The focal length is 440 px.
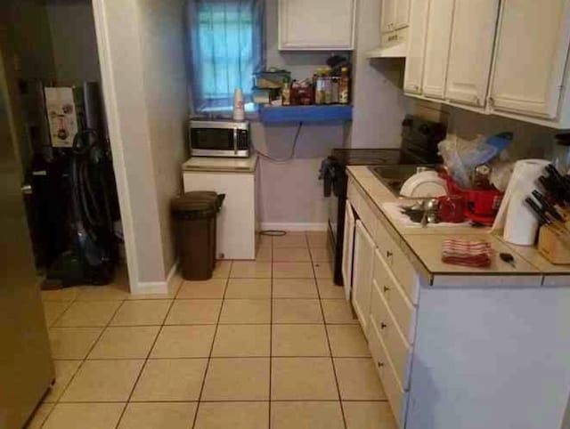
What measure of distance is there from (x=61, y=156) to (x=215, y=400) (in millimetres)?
2102

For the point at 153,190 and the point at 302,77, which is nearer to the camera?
the point at 153,190

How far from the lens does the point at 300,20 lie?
3.26m

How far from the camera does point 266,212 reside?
4090mm

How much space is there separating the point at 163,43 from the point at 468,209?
90.0 inches

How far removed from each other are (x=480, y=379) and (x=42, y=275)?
116 inches

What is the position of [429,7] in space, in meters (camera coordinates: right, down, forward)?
(0.73, -1.05, 2.21)

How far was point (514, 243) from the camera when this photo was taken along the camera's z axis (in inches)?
60.1

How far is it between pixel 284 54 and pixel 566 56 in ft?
8.80

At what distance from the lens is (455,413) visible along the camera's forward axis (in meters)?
1.54

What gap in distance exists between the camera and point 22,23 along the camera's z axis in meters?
3.04

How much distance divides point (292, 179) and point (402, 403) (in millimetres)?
2625

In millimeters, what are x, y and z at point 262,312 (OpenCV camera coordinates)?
(-143, 619, 2736)

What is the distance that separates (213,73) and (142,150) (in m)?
1.28

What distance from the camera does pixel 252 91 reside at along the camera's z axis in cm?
356

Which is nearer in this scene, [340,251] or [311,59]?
[340,251]

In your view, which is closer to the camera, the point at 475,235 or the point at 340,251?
the point at 475,235

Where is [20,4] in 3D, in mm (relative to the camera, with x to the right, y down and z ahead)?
(-1833, -1457, 3010)

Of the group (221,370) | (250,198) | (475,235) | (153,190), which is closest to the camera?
(475,235)

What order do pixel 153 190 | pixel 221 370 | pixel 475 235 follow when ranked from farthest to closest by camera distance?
pixel 153 190 → pixel 221 370 → pixel 475 235

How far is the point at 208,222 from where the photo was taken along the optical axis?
309cm

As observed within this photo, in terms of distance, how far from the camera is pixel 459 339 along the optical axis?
1.46 m

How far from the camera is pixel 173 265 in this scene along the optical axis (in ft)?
10.5
